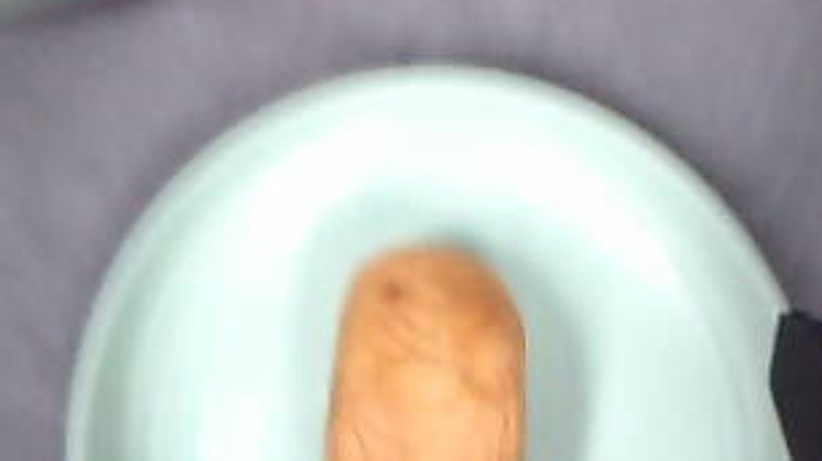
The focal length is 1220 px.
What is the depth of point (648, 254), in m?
0.350
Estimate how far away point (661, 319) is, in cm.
34.6
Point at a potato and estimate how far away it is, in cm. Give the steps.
Position in the image: (424, 438)
Opposite edges: (329, 430), (521, 437)
Size in the image = √((521 - 329)² + (437 - 430)²) = 192 px
True size ≈ 4.7 cm
Depth = focal length × true size / size in the image = 1220 × 4.7 / 192 = 29.9 cm
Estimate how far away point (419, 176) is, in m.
0.367
